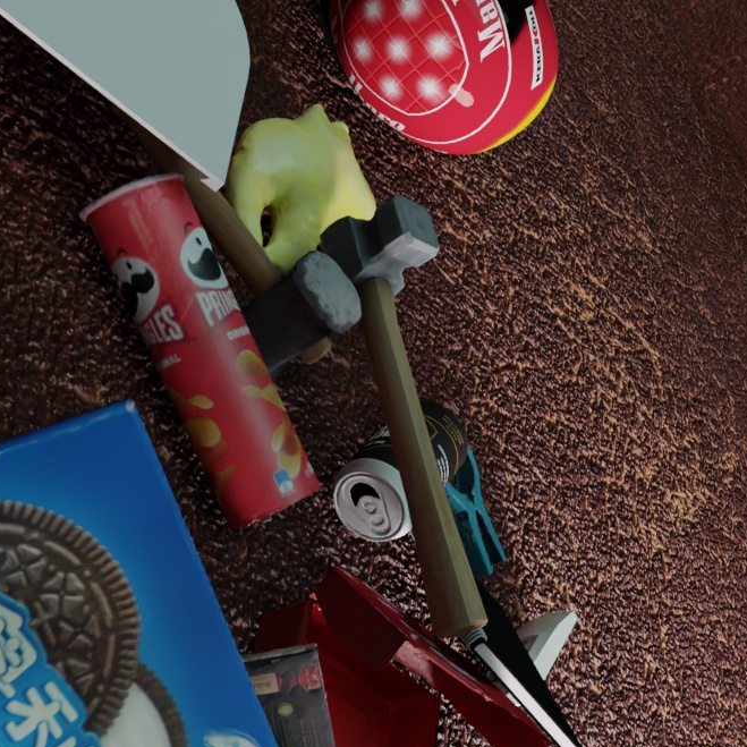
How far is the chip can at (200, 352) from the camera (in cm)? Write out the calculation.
Edges: (125, 184), (282, 510)
Real size across the view ~ 24.3 cm
Apparent size = sqrt((282 - 125)**2 + (510 - 184)**2) = 362 px
Focal length ~ 1040 px
Distance = focal length * real size / apparent size = 1040 * 24.3 / 362 = 69.8 cm
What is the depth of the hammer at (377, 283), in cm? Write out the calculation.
Edges: (349, 215), (475, 634)
Real size across the view ~ 31.7 cm
Apparent size = sqrt((475 - 349)**2 + (634 - 215)**2) = 438 px
Distance = focal length * real size / apparent size = 1040 * 31.7 / 438 = 75.3 cm
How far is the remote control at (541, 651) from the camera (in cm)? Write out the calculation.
Edges: (566, 610), (513, 703)
Real size across the view ~ 9.5 cm
Apparent size = sqrt((566 - 513)**2 + (703 - 610)**2) = 107 px
Distance = focal length * real size / apparent size = 1040 * 9.5 / 107 = 92.3 cm
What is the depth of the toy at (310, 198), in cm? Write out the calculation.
Edges: (246, 127), (320, 241)
Real size across the view ~ 11.2 cm
Apparent size = sqrt((320 - 246)**2 + (241 - 127)**2) = 136 px
Distance = focal length * real size / apparent size = 1040 * 11.2 / 136 = 85.6 cm
